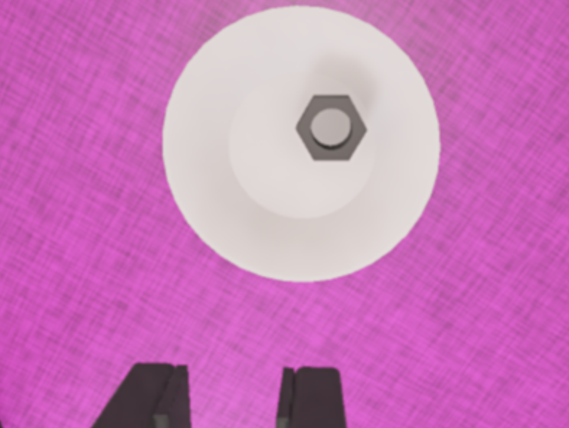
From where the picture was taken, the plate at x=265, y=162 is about 346 mm away.
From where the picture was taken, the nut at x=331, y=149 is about 328 mm away.
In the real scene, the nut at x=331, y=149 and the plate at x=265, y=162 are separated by 40 mm, point to point.
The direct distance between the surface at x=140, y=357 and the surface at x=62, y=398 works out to 56 mm.
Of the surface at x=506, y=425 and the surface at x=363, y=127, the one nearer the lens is the surface at x=363, y=127.
